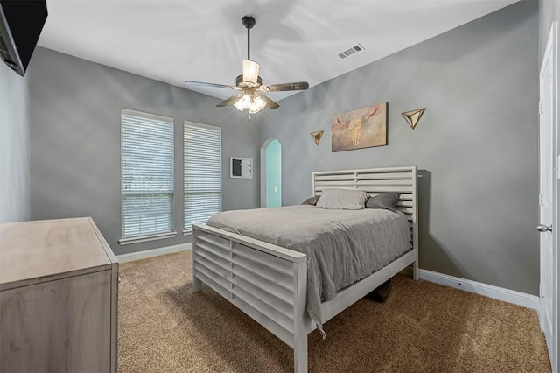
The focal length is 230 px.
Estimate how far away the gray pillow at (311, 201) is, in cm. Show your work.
Endpoints: (301, 204), (319, 198)
Real size: about 30.6 cm
Size in the image = sqrt((319 - 301)^2 + (204 - 198)^2) = 19 px
Distance from the camera = focal length * real size / size in the image = 230 * 30.6 / 19 = 370.4 cm
